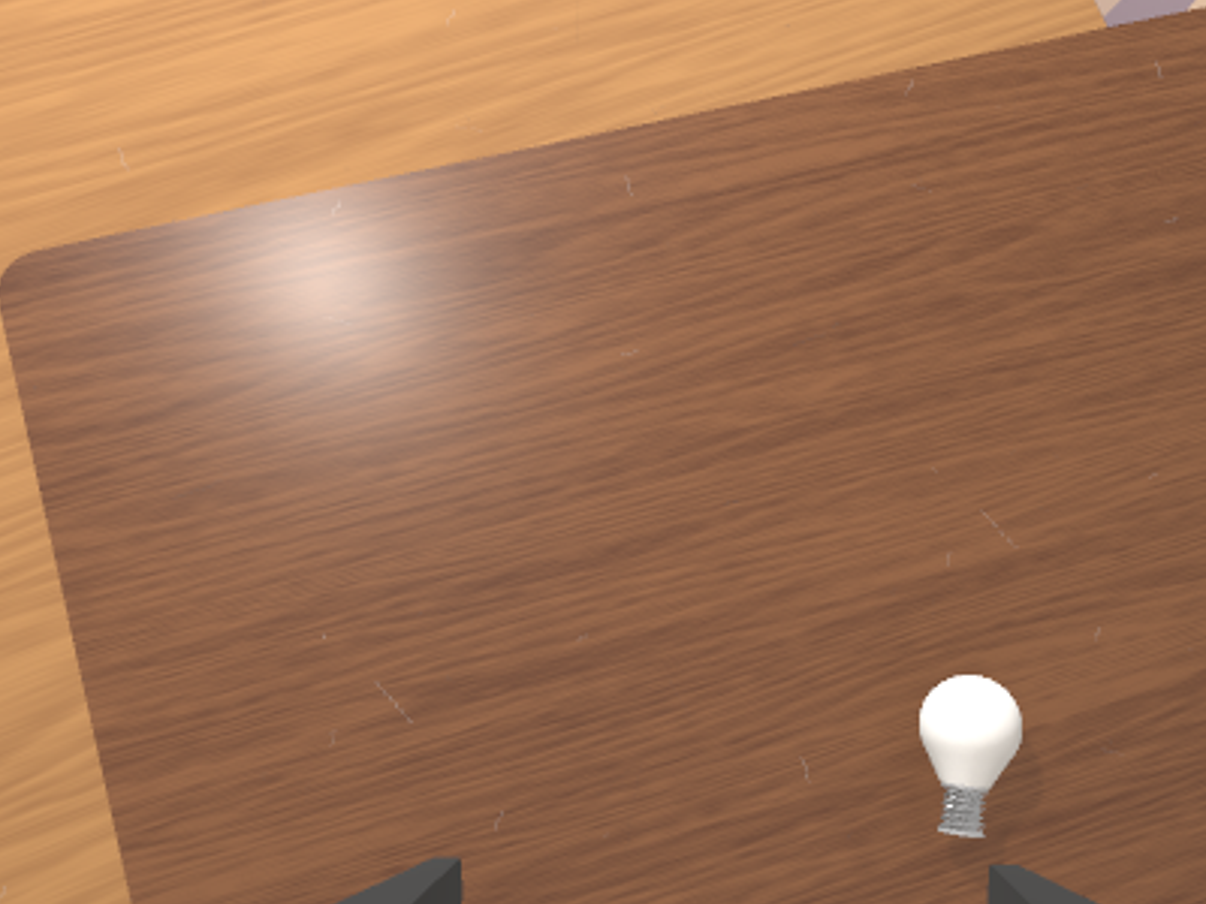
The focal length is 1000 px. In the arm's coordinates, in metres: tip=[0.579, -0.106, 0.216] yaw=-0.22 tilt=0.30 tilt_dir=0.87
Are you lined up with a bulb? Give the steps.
Bulb: at (969, 745)
Going straight down, the gripper lands at: (656, 804)
Offset right in the image ≈ 0.086 m
Offset up in the image ≈ 0.019 m
Image right, in the arm's axes = (cos(yaw), sin(yaw)) = (cos(-0.22), sin(-0.22)) = (0.976, -0.218)
Image up, in the arm's axes = (-sin(yaw), cos(yaw)) = (0.218, 0.976)
Move = offset right × image right + offset up × image up = 0.086 × (0.976, -0.218) + 0.019 × (0.218, 0.976) = (0.088, 0.000) m
Target = tip + move = (0.579, -0.106) + (0.088, 0.000) = (0.667, -0.106) m
Distance to move = √(0.088² + 0.000²) = 0.088 m
Lined up (within 0.02 m)? 0.088 ≥ 0.02, so no
